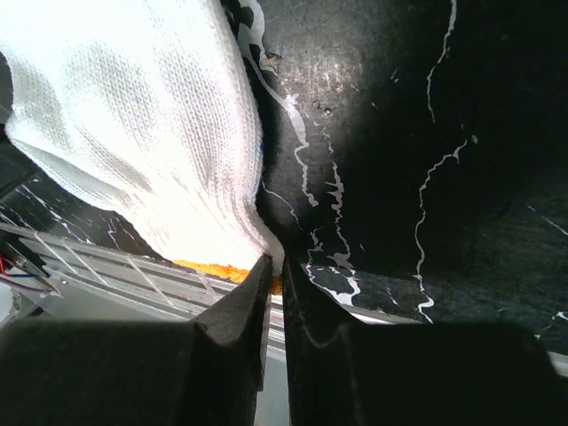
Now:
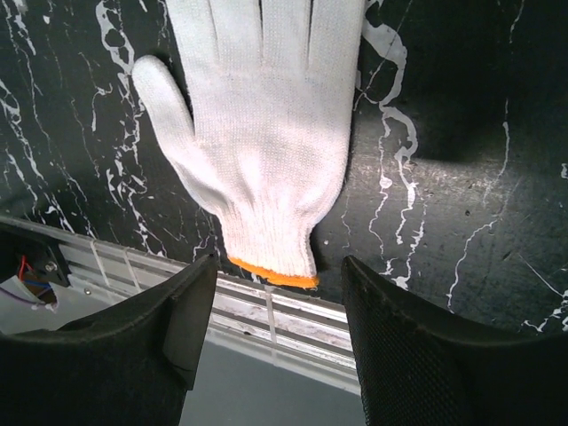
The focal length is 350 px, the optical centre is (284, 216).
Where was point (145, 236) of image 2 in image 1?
[64, 224]
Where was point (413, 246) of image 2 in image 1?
[336, 207]
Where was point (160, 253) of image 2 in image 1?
[87, 240]
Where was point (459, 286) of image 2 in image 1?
[429, 263]
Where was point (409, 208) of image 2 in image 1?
[303, 144]
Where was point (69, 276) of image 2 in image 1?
[44, 267]
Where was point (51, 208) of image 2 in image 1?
out of view
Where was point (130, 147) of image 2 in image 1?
out of view
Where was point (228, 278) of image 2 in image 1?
[159, 262]
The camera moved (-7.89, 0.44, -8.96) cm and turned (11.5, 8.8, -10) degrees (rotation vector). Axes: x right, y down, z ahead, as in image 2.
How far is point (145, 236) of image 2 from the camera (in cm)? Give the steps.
In image 1: (64, 224)
Lens distortion: small
Without the rotation = (64, 224) rotated by (-11.5, -8.8, 10) degrees = (-28, 251)
Disparity in x = -28 - 145 = -173 px
Pixels from centre = -28 - 284 = -312 px
Depth = (focal length × move right - pixels from centre × move ahead) / disparity = (350 × (-7.89) - (-312) × (-8.96)) / (-173) = (-2761.5 - 2795.52) / (-173) = -5557.02 / (-173) = 32.1 cm
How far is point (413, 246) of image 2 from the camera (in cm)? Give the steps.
In image 1: (336, 207)
Lens distortion: small
Without the rotation = (336, 207) rotated by (-11.5, -8.8, 10) degrees = (277, 282)
Disparity in x = 277 - 413 = -136 px
Pixels from centre = 277 - 284 = -7 px
Depth = (focal length × move right - pixels from centre × move ahead) / disparity = (350 × (-7.89) - (-7) × (-8.96)) / (-136) = (-2761.5 - 62.72) / (-136) = -2824.22 / (-136) = 20.8 cm
